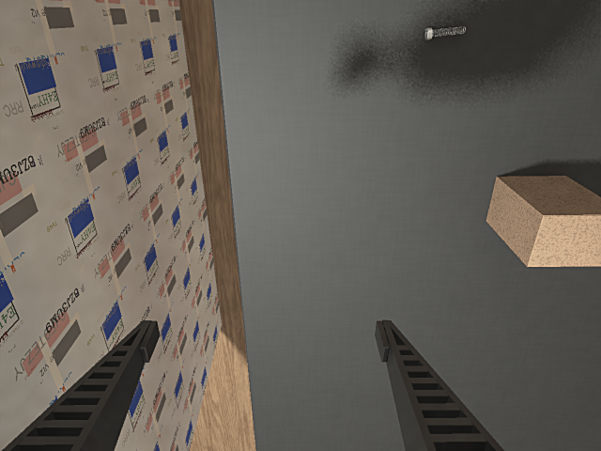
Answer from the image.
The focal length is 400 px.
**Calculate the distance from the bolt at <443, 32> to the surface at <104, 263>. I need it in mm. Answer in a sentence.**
I get 503 mm.

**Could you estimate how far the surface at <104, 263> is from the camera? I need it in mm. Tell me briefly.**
Roughly 557 mm.

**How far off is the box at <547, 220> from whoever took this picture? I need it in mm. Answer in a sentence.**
I'd estimate 326 mm.

